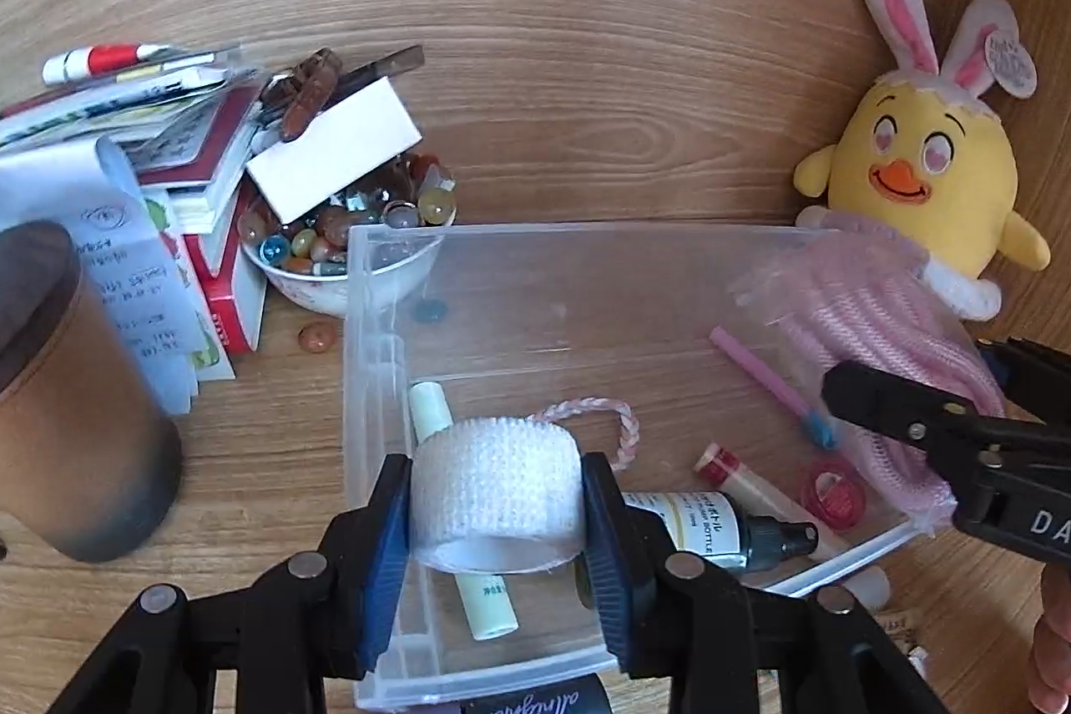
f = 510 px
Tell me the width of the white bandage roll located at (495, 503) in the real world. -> around 3 centimeters
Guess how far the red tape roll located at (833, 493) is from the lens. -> around 19 centimeters
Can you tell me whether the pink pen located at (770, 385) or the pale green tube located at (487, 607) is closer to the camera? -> the pale green tube
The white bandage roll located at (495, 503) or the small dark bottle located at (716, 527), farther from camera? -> the small dark bottle
